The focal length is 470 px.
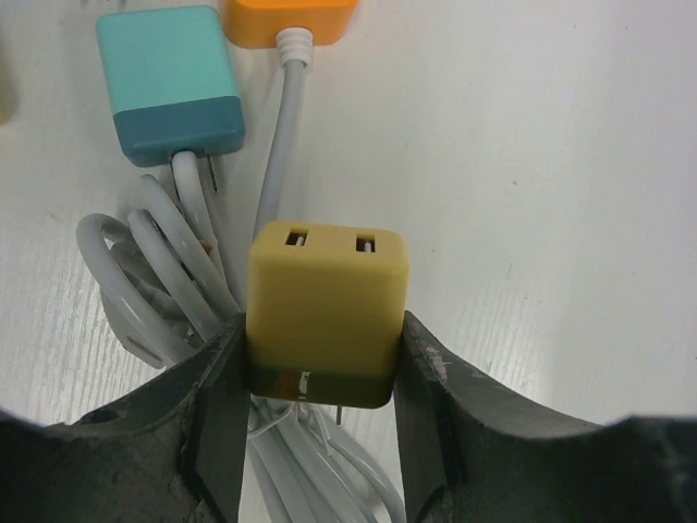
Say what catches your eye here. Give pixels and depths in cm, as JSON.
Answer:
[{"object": "yellow plug", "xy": [327, 300], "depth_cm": 11.6}, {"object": "teal plug", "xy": [171, 82], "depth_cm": 15.1}]

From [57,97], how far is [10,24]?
1.12 inches

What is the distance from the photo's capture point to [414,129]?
20.0cm

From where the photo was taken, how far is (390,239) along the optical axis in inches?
4.96

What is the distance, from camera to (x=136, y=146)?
149mm

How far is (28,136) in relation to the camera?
0.528 ft

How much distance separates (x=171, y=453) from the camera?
0.062 meters

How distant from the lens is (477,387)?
0.290 ft

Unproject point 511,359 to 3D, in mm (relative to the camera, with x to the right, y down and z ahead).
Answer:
(73, 44, 215)

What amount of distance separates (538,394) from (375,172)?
0.126 meters

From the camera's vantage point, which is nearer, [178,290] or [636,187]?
[178,290]

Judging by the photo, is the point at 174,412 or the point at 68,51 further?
the point at 68,51

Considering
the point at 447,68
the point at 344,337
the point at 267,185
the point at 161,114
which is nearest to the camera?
the point at 344,337

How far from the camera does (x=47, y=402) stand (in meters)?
0.164

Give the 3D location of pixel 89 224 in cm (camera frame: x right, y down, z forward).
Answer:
(-8.6, -1.2, 15.2)

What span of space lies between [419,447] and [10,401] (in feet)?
0.492

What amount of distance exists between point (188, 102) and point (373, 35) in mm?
86

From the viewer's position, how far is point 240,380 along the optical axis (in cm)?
11.1
